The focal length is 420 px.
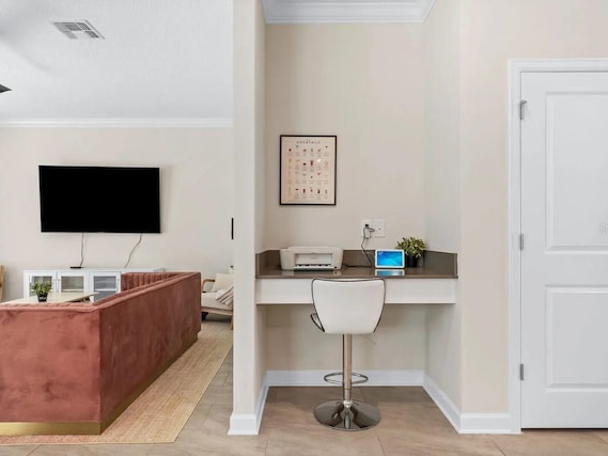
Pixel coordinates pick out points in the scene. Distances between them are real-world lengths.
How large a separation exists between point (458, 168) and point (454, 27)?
0.84 metres

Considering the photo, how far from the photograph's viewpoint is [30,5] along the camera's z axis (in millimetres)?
2979

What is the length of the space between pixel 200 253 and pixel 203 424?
3.56m

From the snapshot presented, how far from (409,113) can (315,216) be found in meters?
1.02

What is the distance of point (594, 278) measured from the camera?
2.35 metres

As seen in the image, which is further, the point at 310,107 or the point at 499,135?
the point at 310,107

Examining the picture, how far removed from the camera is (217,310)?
5300 mm

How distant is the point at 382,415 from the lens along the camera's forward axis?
103 inches

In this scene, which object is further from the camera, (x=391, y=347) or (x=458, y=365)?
(x=391, y=347)

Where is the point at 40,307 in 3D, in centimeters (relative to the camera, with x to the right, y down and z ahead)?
(-148, 44, 240)

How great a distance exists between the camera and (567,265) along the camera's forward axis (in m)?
2.36

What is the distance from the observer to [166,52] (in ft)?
12.1

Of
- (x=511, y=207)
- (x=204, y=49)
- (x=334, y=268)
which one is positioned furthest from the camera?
(x=204, y=49)

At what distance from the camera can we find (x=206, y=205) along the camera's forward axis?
5.90 meters

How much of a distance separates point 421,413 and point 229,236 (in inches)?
152

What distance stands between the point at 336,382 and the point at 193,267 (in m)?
3.55

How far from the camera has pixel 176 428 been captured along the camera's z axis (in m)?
2.50

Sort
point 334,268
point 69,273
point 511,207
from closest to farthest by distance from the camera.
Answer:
point 511,207 → point 334,268 → point 69,273

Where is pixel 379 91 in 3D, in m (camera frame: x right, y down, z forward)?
(0.56, -1.00, 3.10)

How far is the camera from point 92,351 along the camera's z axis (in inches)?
93.8

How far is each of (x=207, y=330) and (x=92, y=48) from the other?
3.19 m

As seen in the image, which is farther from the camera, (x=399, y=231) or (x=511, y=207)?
(x=399, y=231)

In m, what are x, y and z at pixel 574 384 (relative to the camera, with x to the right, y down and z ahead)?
(1.52, 0.88, 2.36)
